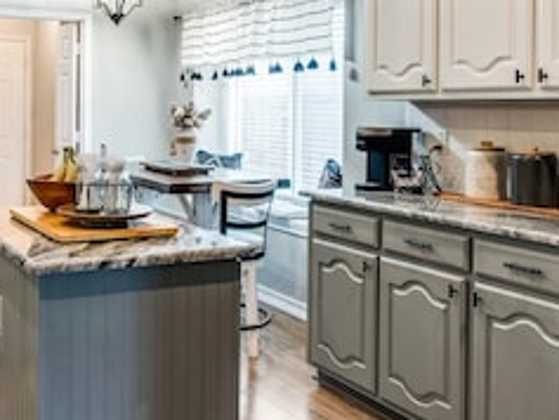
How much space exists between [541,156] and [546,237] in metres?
0.75

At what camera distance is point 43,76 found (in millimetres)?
6833

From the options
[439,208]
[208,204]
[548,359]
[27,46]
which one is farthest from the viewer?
[27,46]

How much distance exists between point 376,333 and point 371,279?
0.22 m

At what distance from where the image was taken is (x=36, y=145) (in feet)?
22.8

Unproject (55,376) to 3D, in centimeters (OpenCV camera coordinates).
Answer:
(-60, 44, 197)

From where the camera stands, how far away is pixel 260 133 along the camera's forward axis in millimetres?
5357

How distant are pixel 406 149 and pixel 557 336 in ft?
4.35

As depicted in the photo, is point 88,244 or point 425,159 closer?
point 88,244

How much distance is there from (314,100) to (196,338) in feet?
9.40

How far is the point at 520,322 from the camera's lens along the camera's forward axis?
275cm

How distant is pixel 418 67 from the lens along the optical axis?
3.45 meters

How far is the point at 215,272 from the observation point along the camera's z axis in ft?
7.25

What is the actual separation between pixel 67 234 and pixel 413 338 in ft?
5.14

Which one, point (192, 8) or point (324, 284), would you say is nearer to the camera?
point (324, 284)

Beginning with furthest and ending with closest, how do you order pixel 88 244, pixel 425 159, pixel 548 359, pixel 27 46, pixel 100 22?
pixel 27 46
pixel 100 22
pixel 425 159
pixel 548 359
pixel 88 244

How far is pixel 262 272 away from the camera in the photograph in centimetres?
515

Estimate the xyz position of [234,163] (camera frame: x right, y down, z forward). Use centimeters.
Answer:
(-34, -34, 541)

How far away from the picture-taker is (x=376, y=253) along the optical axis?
3261mm

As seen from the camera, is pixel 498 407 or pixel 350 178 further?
pixel 350 178

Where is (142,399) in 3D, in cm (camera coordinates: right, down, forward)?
(-39, 53, 213)

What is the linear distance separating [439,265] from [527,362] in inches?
17.3

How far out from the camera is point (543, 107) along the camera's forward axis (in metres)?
3.38
